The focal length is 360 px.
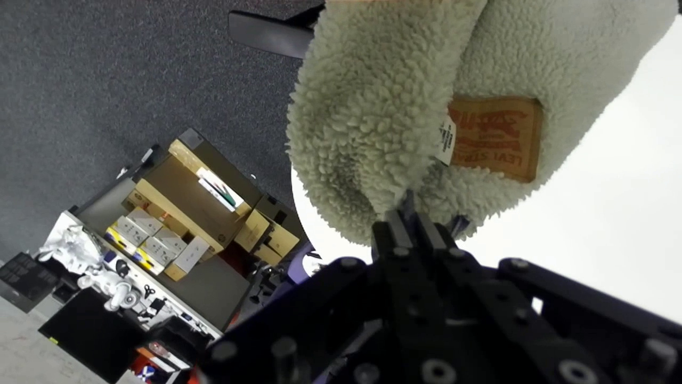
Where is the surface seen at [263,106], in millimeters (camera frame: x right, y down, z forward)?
(-384, -450, 1944)

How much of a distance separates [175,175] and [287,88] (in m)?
0.907

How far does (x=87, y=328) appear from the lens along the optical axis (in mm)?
2232

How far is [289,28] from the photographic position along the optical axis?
0.860 meters

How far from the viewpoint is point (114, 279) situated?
6.944 ft

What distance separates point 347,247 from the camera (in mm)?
1252

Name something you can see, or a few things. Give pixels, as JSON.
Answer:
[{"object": "brown label", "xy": [498, 135]}]

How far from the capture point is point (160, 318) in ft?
7.527

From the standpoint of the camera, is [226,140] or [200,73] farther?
[226,140]

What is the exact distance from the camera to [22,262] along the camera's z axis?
207.5 cm

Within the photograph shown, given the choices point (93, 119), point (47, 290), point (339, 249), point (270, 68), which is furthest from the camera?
point (93, 119)

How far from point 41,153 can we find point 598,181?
3803 mm

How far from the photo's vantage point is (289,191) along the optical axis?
7.484ft

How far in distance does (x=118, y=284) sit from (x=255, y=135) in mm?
1171

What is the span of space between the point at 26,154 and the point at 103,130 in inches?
47.74

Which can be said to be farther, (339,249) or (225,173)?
(225,173)

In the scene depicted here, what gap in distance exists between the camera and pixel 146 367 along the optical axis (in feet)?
9.001

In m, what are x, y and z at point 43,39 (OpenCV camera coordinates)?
(-1.758, -0.918, 2.203)
